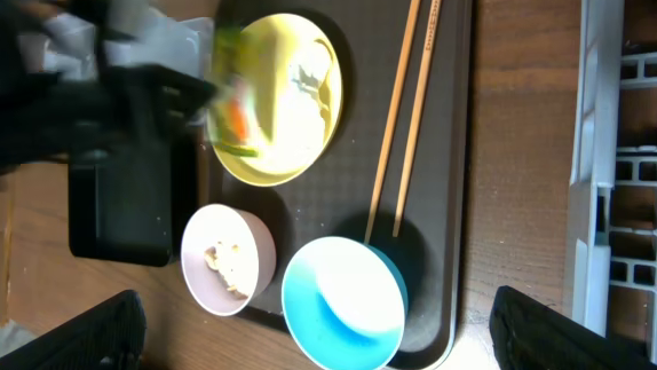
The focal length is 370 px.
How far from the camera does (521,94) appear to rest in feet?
0.971

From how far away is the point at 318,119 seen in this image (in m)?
0.363

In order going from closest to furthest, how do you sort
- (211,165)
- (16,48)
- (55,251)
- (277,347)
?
(16,48), (277,347), (211,165), (55,251)

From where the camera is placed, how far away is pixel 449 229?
31.8cm

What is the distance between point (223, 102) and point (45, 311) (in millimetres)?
620

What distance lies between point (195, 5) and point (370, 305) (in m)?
0.438

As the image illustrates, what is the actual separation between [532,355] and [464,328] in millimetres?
255

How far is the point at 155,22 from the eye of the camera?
415mm

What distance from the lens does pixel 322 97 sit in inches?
14.44

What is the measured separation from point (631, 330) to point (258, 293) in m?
0.309

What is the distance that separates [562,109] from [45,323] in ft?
2.971

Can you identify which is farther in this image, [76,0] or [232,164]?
[232,164]

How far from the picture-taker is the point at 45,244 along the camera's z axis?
2.301ft

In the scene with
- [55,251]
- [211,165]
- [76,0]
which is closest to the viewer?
[76,0]

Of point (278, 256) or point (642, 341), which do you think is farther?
point (278, 256)

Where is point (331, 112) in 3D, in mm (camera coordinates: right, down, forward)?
(2, -71, 366)

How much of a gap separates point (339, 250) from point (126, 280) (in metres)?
0.396

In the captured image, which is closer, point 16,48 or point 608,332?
point 16,48

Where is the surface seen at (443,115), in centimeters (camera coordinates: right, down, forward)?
(9.8, -6.0, 32.2)

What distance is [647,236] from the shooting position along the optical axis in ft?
0.816

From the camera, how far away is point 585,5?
247mm

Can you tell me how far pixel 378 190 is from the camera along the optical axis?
0.349 m

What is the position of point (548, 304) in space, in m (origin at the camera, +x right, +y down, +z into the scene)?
(0.165, 0.089, 0.285)
